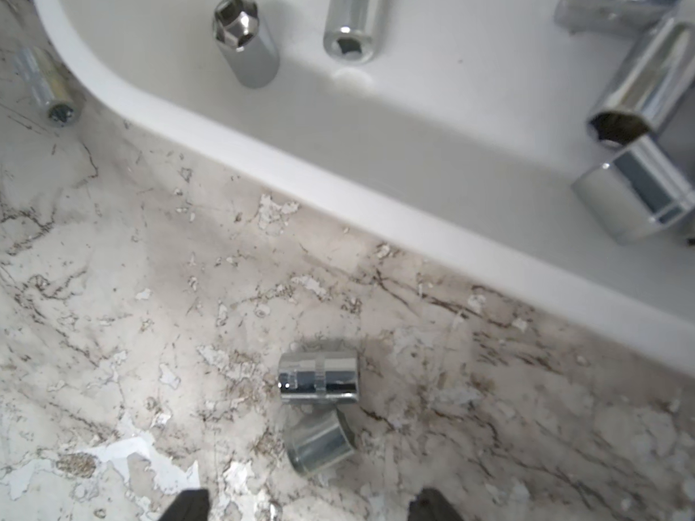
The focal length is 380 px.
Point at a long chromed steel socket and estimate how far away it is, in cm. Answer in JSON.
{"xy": [241, 33], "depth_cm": 11.6}
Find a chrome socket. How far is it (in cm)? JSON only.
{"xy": [638, 193], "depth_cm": 9.8}
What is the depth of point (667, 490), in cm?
10.9
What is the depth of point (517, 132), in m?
0.116
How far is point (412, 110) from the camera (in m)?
0.123
